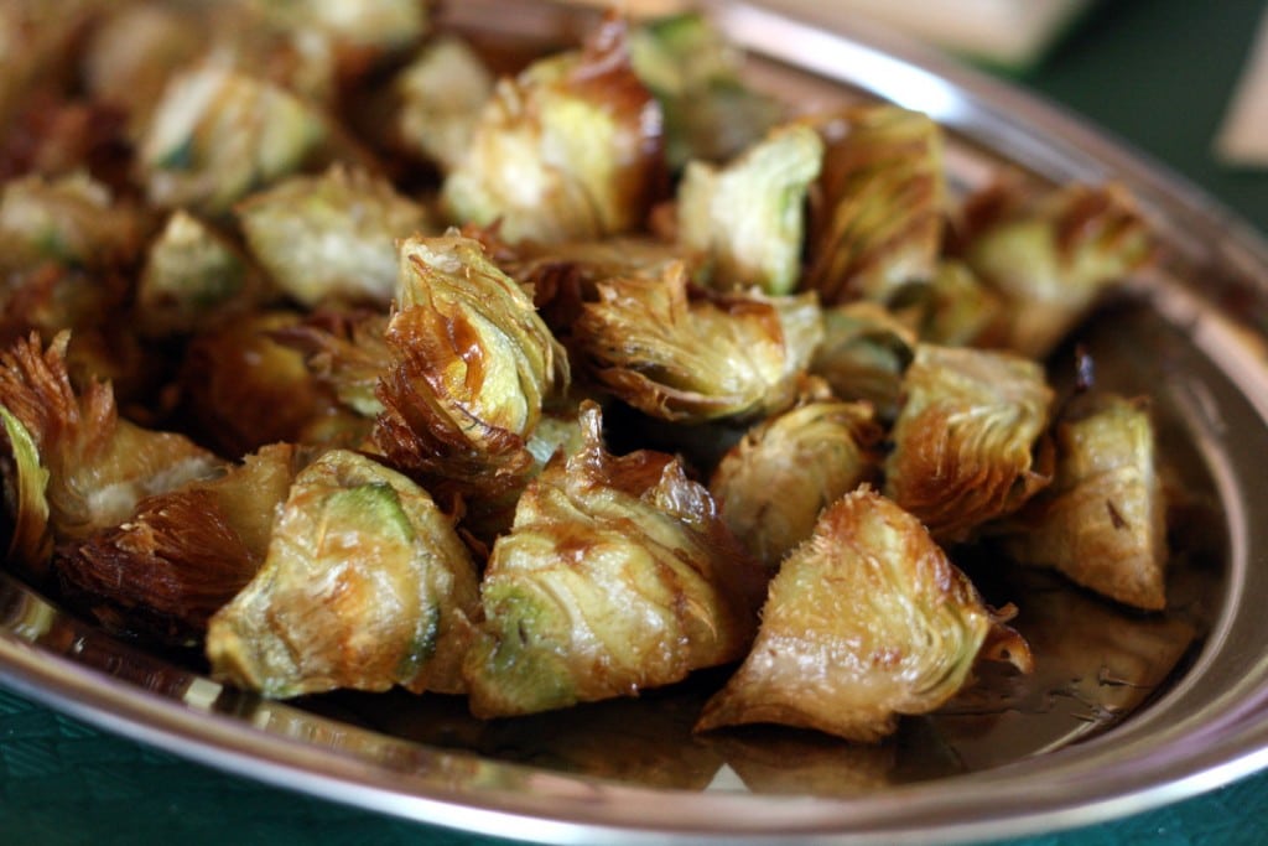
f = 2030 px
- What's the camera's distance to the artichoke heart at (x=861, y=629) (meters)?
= 0.291
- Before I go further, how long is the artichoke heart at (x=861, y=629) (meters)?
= 0.044
